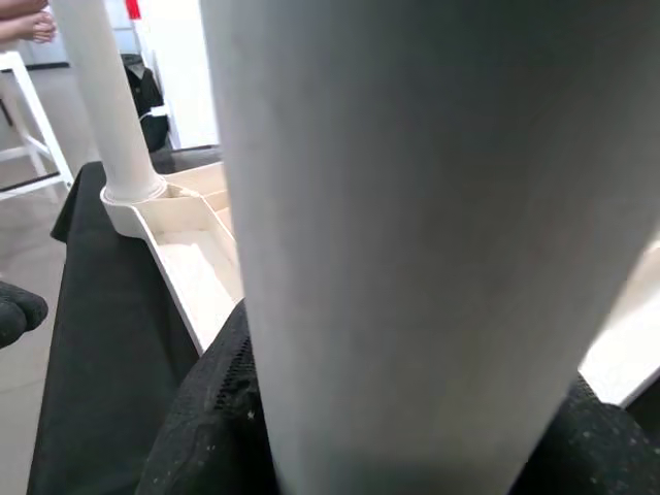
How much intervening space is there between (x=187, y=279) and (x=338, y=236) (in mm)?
278

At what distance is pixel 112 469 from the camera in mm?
215

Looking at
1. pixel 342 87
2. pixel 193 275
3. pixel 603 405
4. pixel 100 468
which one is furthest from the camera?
pixel 193 275

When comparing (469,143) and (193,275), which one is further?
(193,275)

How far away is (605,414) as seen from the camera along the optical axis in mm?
65

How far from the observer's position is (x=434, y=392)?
0.059m

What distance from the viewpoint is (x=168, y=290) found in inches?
12.54

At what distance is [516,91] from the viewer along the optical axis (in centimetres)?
4.0

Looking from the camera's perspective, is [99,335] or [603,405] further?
[99,335]

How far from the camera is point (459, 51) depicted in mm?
39

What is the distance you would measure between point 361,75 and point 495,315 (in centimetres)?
3.2

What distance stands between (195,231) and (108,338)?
112mm

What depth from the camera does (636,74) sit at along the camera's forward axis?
0.127 feet

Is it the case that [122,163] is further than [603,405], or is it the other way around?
[122,163]

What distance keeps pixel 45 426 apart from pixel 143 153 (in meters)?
0.245

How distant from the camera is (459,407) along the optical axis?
60 millimetres

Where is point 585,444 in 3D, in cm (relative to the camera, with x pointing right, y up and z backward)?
(3.8, -3.0, -6.2)

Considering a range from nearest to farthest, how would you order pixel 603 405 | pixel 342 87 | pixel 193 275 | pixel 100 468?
pixel 342 87, pixel 603 405, pixel 100 468, pixel 193 275

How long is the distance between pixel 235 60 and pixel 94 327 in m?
0.299

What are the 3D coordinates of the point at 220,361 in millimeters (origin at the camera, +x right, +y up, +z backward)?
(-18, -19, -67)

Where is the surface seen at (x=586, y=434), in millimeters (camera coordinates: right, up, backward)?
(39, -29, -63)

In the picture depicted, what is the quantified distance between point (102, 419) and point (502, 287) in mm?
257

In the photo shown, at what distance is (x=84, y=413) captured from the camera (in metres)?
0.239
